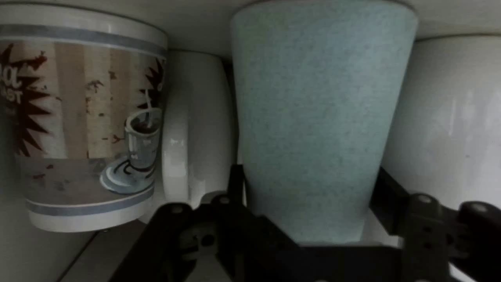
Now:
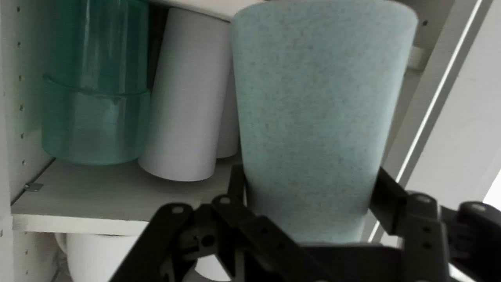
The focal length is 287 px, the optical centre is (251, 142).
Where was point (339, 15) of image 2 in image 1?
moved
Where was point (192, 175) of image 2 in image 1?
out of view
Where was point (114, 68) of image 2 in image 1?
out of view
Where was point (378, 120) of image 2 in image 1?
moved
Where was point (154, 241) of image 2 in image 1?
on the gripper
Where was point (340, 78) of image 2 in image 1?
moved
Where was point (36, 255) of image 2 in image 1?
out of view
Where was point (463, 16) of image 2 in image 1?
out of view
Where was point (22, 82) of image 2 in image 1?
out of view
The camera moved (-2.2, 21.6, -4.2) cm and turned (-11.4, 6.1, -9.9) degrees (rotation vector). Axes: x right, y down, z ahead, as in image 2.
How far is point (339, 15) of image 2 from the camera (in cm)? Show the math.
Same point in image 1: it moved, so can't triangulate
Estimated depth ~ 9.4 cm
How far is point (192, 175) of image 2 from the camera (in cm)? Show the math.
Same point in image 1: out of view, so can't triangulate
Estimated depth ~ 30.9 cm
